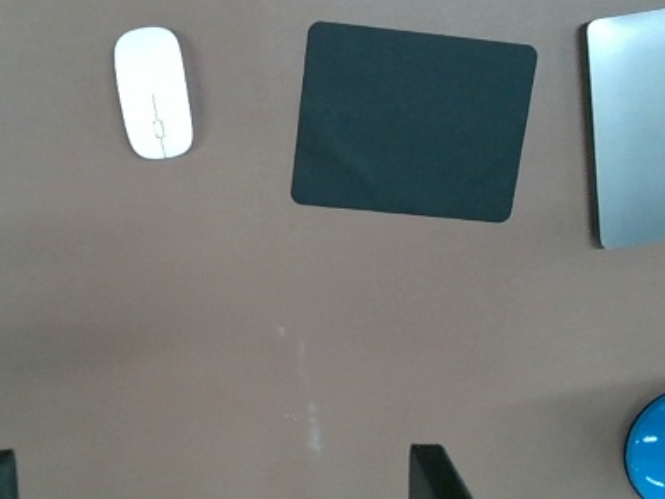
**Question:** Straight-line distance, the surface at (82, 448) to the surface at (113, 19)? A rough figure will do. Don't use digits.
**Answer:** Forty-one centimetres

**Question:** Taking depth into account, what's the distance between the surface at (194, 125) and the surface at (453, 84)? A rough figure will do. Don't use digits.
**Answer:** Twenty-four centimetres

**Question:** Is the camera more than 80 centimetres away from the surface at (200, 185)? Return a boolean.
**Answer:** False

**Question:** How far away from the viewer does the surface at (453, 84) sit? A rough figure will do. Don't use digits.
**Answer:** Sixty centimetres

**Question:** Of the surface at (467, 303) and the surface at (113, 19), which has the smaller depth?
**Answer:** The surface at (113, 19)

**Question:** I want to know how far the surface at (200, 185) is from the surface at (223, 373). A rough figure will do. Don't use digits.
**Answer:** Eighteen centimetres

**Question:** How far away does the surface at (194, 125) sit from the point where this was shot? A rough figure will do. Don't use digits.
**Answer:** Fifty-eight centimetres

